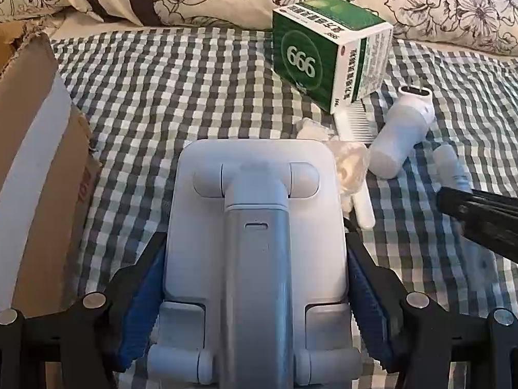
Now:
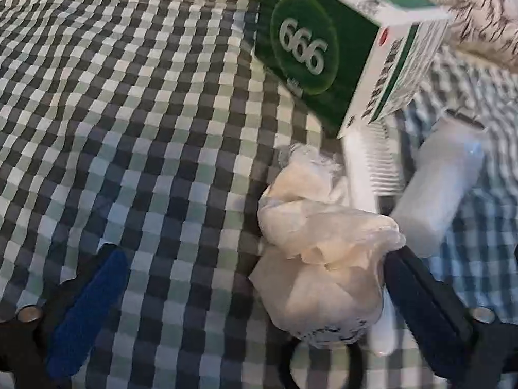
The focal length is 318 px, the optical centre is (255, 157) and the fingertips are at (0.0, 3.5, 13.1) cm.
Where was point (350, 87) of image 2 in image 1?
[330, 83]
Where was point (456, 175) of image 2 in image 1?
[408, 126]
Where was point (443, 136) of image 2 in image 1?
[400, 105]
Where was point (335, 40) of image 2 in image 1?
[319, 56]
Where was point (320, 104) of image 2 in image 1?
[317, 95]
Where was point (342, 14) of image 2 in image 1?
[319, 40]
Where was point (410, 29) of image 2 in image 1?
[360, 41]
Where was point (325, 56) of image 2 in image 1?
[315, 66]
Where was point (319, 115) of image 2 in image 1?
[318, 102]
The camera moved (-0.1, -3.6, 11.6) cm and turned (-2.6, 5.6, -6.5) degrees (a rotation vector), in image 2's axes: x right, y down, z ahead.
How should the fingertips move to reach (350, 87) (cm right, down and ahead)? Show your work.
Same point in image 1: (330, 83)
Lens distortion: small
With the camera's turn undone = (330, 83) rotated by (2.6, -5.6, 6.5) degrees = (307, 76)
Disparity in x = 307 - 350 = -43 px
Pixels from centre = 307 - 255 = 52 px
Depth = (focal length · move right - pixels from centre · move ahead) / disparity = (318 · (-0.1) - 52 · 11.6) / (-43) = (-31.8 - 603.2) / (-43) = -635 / (-43) = 14.8 cm
Right of the camera ≈ 4.7 cm
Down from the camera ≈ -3.4 cm
Offset = (right, down, depth) - fingertips = (4.7, -3.4, 14.8) - (0.0, 3.5, 13.1) = (4.7, -6.9, 1.7) cm
Would the fingertips close on that exact spot? no
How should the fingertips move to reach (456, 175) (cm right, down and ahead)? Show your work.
Same point in image 1: (408, 126)
Lens distortion: too large to triangulate
Depth ≈ 15.3 cm
Right of the camera ≈ 11.4 cm
Down from the camera ≈ 1.0 cm
Offset = (right, down, depth) - fingertips = (11.4, 1.0, 15.3) - (0.0, 3.5, 13.1) = (11.4, -2.5, 2.2) cm
Would the fingertips close on that exact spot? no
